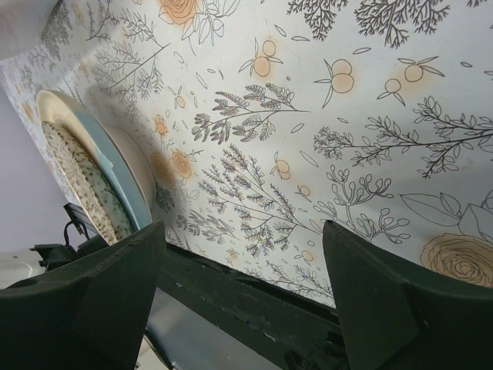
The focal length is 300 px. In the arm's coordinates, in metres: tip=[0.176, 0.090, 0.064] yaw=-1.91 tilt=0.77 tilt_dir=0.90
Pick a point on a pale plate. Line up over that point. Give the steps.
Pale plate: at (60, 105)
Where the gripper would land: (306, 180)
Error right in the picture ≈ -0.246 m
Error up in the picture ≈ -0.004 m
Picture right, in the arm's axes = (cos(yaw), sin(yaw)) = (cos(-1.91), sin(-1.91)) = (-0.333, -0.943)
Picture up, in the arm's axes = (-sin(yaw), cos(yaw)) = (0.943, -0.333)
Move = error right * picture right + error up * picture up = -0.246 * (-0.333, -0.943) + (-0.004) * (0.943, -0.333) = (0.078, 0.233) m
Target = tip + move = (0.176, 0.090) + (0.078, 0.233) = (0.254, 0.323) m
Distance to move = sqrt(0.078^2 + 0.233^2) = 0.246 m
Lined up before the move (within 0.02 m)? 0.246 >= 0.02, so no
